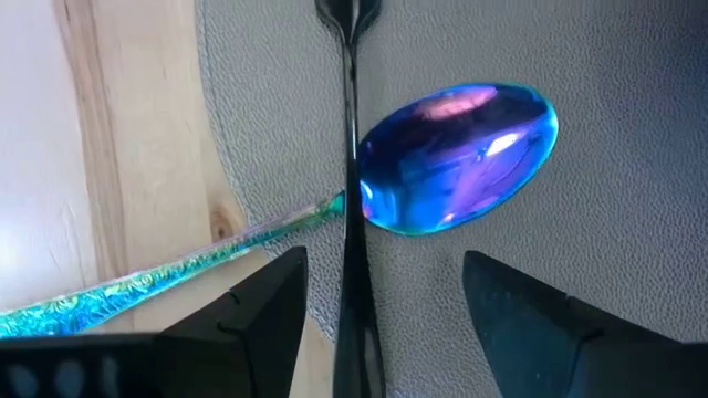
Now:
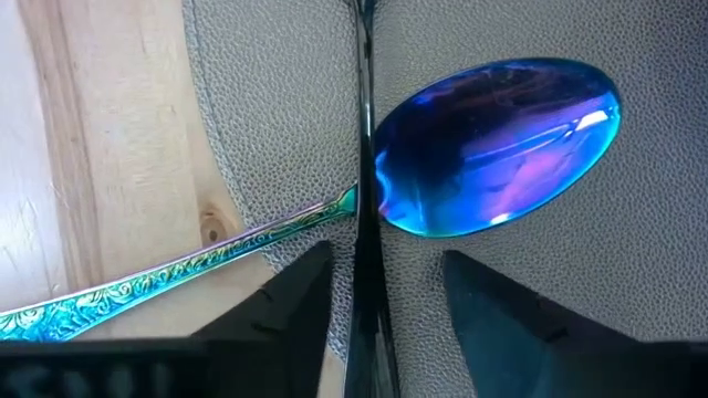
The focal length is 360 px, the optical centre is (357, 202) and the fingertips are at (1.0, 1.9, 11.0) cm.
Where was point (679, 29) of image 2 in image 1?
[618, 53]
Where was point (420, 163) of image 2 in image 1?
[397, 170]
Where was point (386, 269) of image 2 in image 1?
[371, 264]
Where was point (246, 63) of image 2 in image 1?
[250, 90]
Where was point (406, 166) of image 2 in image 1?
[385, 173]
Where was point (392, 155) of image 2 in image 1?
[370, 164]
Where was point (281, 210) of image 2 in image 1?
[279, 212]
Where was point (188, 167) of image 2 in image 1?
[200, 175]
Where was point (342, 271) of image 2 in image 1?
[332, 266]
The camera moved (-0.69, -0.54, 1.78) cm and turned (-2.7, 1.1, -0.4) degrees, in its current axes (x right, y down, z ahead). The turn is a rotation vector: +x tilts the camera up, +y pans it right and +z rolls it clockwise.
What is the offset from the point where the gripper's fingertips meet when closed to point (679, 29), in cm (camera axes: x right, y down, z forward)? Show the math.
In image 1: (618, 53)
Lens distortion: small
Corrected for the turn = (618, 53) rotated by (2.7, -1.1, 0.4) degrees = (614, 37)
Shift in x = 614 - 679 = -65 px
Pixels from centre = 614 - 357 = 257 px
Depth = (focal length * move right - pixels from centre * move ahead) / shift = (360 * (-0.69) - 257 * 1.78) / (-65) = (-248.4 - 457.46) / (-65) = -705.86 / (-65) = 10.9 cm
Right of the camera: about 9.9 cm
Down from the camera: about -5.3 cm
From the fingertips = (right, down, depth) - fingertips = (9.9, -5.3, 10.9) - (1.0, 1.9, 11.0) = (8.9, -7.2, -0.1) cm
Between the fingers? no
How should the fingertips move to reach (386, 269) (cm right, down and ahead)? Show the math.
In image 1: (371, 264)
Lens distortion: small
Corrected for the turn = (371, 264) rotated by (2.7, -1.1, 0.4) degrees = (364, 247)
Shift in x = 364 - 386 = -22 px
Pixels from centre = 364 - 357 = 7 px
Depth = (focal length * move right - pixels from centre * move ahead) / shift = (360 * (-0.69) - 7 * 1.78) / (-22) = (-248.4 - 12.46) / (-22) = -260.86 / (-22) = 11.9 cm
Right of the camera = (x - centre x) * depth / focal length = (386 - 357) * 11.9 / 360 = 1.0 cm
Down from the camera = (y - centre y) * depth / focal length = (269 - 202) * 11.9 / 360 = 2.2 cm
From the fingertips = (right, down, depth) - fingertips = (1.0, 2.2, 11.9) - (1.0, 1.9, 11.0) = (0.0, 0.3, 0.9) cm
Between the fingers? maybe
